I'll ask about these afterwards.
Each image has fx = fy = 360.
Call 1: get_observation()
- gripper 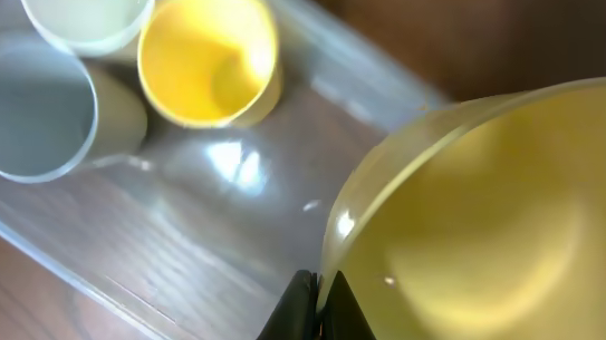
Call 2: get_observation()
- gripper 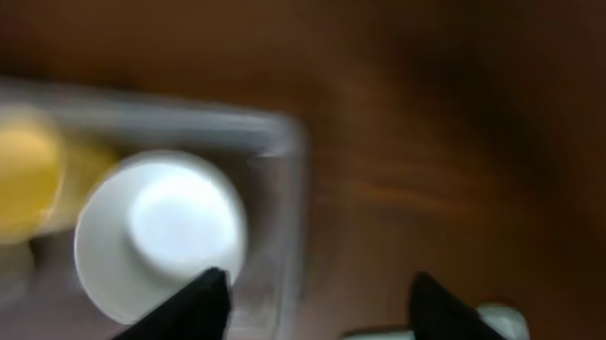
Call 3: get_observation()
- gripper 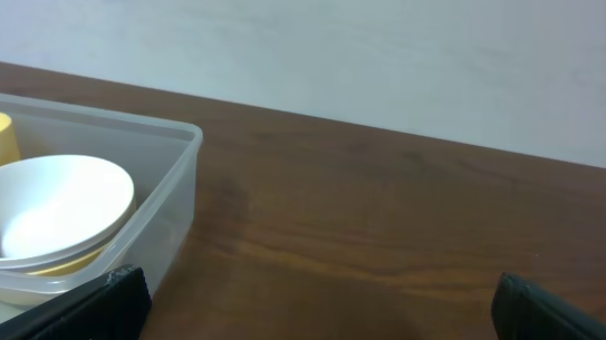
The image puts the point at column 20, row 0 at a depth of 587 mm.
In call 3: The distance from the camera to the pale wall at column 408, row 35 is 518 mm.
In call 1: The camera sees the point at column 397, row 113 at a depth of 279 mm.
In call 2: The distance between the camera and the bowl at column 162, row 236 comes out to 304 mm.
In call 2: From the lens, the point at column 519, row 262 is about 313 mm away.
